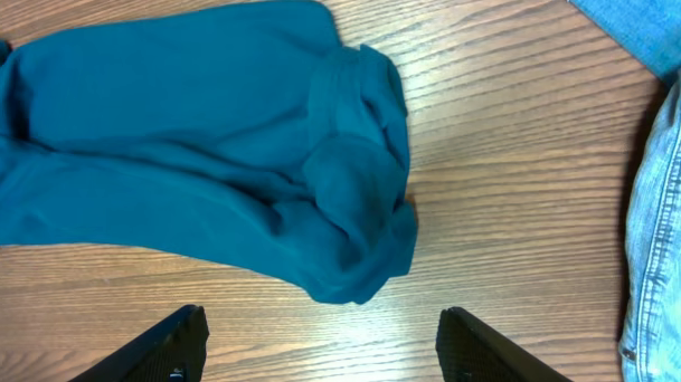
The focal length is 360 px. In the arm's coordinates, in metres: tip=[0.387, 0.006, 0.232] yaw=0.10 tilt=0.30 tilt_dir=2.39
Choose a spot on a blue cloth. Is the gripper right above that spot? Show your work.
Blue cloth: at (639, 17)
Spot straight below the gripper: (372, 187)
Offset right in the image ≈ 0.184 m
Offset up in the image ≈ 0.126 m
Image right, in the arm's axes = (cos(yaw), sin(yaw)) = (cos(0.10), sin(0.10)) = (0.995, 0.100)
Image up, in the arm's axes = (-sin(yaw), cos(yaw)) = (-0.100, 0.995)
Move = offset right · image right + offset up · image up = 0.184 · (0.995, 0.100) + 0.126 · (-0.100, 0.995) = (0.170, 0.144) m
Target = tip + move = (0.387, 0.006) + (0.170, 0.144) = (0.557, 0.150) m
Distance to move = √(0.170² + 0.144²) = 0.223 m
Lined up (within 0.02 m)? 0.223 ≥ 0.02, so no
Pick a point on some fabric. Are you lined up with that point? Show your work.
Fabric: at (191, 134)
Spot straight below the gripper: (372, 187)
Offset right in the image ≈ -0.176 m
Offset up in the image ≈ 0.036 m
Image right, in the arm's axes = (cos(yaw), sin(yaw)) = (cos(0.10), sin(0.10)) = (0.995, 0.100)
Image up, in the arm's axes = (-sin(yaw), cos(yaw)) = (-0.100, 0.995)
Move = offset right · image right + offset up · image up = -0.176 · (0.995, 0.100) + 0.036 · (-0.100, 0.995) = (-0.179, 0.018) m
Target = tip + move = (0.387, 0.006) + (-0.179, 0.018) = (0.208, 0.024) m
Distance to move = √((-0.179)² + 0.018²) = 0.180 m
Lined up (within 0.02 m)? 0.180 ≥ 0.02, so no
